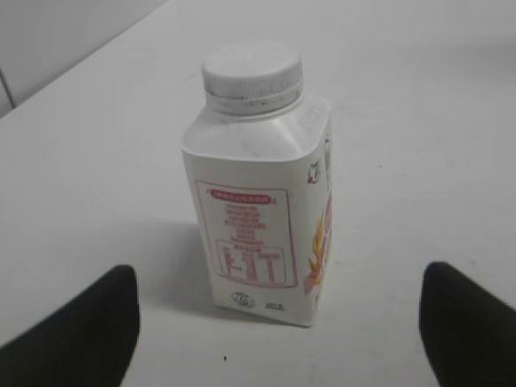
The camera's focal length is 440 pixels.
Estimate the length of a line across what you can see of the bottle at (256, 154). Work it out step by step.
Actual span ≈ 13.1 cm
Edges: (256, 43), (256, 314)
Apparent span = 314 - 43 = 271 px
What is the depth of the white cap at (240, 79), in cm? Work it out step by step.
Actual span ≈ 3.9 cm
Edges: (203, 84), (301, 72)
Apparent span = √((301 - 203)² + (84 - 72)²) = 99 px
Depth = focal length · actual span / apparent span = 440 · 3.9 / 99 = 17.3 cm
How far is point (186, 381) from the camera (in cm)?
19.5
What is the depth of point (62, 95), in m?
0.457
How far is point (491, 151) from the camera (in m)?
0.333
